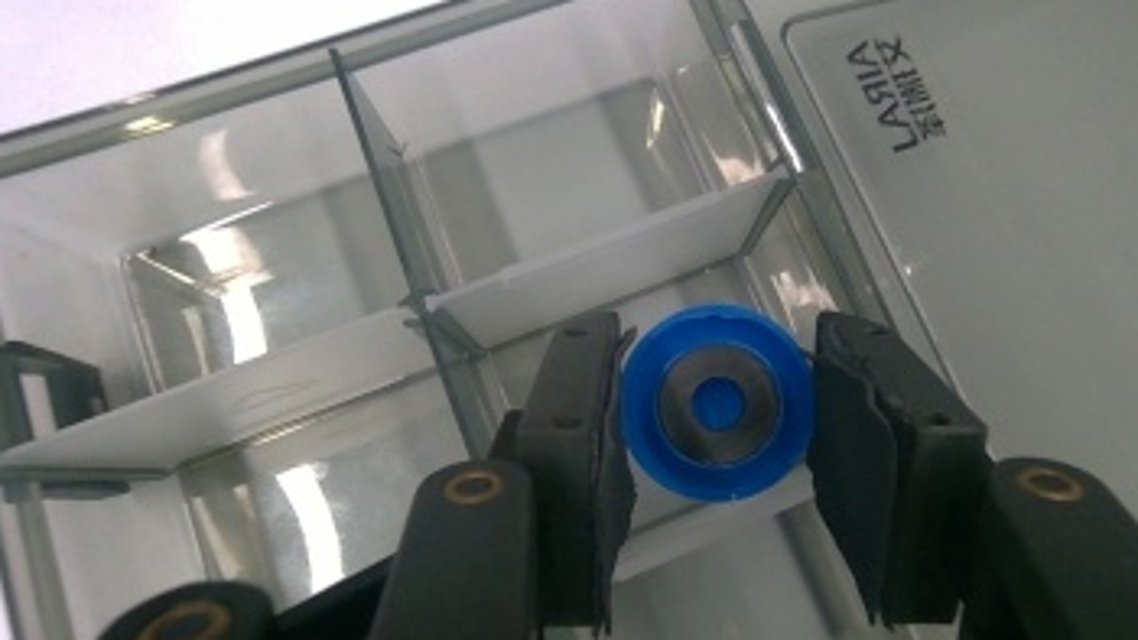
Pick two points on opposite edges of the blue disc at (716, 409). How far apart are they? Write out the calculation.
Real size ≈ 2.4 cm
Endpoints: (716, 307), (716, 498)
Apparent size = 498 − 307 = 191 px
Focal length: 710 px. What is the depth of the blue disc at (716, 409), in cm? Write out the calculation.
Distance = focal length × real size ÷ apparent size = 710 × 2.4 ÷ 191 = 8.9 cm
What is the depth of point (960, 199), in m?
0.151
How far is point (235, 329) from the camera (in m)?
0.147
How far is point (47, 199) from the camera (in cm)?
12.0
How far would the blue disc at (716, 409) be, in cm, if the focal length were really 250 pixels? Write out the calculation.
Distance = focal length × real size ÷ apparent size = 250 × 2.4 ÷ 191 = 3.1 cm
